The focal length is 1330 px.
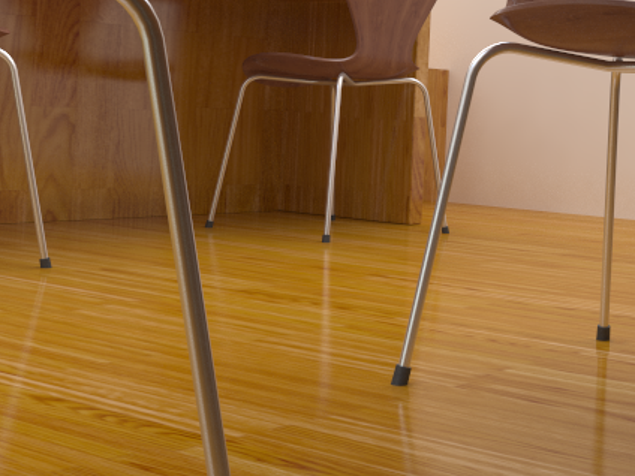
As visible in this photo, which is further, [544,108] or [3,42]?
[544,108]

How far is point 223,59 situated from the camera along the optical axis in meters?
3.40

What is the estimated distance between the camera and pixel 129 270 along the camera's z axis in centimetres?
227

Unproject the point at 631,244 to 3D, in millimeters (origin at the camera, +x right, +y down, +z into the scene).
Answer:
(711, 19, 2977)

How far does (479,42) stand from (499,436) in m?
2.98

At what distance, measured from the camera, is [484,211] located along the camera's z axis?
3.82 metres

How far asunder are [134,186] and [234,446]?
84.5 inches

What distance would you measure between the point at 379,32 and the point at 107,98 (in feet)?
2.22

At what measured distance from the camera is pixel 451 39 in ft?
13.5

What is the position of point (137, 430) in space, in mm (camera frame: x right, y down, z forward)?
(-152, 163, 1193)

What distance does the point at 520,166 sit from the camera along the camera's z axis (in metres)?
3.97

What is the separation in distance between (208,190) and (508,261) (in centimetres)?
107

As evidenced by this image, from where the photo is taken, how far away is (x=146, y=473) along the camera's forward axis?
41.7 inches

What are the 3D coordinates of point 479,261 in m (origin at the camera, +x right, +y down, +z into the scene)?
(0.31, 0.05, 2.55)

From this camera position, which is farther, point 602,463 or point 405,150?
point 405,150

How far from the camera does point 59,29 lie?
304cm

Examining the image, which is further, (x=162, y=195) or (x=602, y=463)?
(x=162, y=195)

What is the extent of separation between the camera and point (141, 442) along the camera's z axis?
1153 millimetres

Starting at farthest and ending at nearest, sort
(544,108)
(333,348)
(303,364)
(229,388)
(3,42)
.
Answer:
(544,108) > (3,42) > (333,348) > (303,364) > (229,388)

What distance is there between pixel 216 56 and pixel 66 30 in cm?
45

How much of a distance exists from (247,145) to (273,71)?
48 cm

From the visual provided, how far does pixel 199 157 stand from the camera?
3.38m

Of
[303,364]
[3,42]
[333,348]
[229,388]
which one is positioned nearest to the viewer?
[229,388]
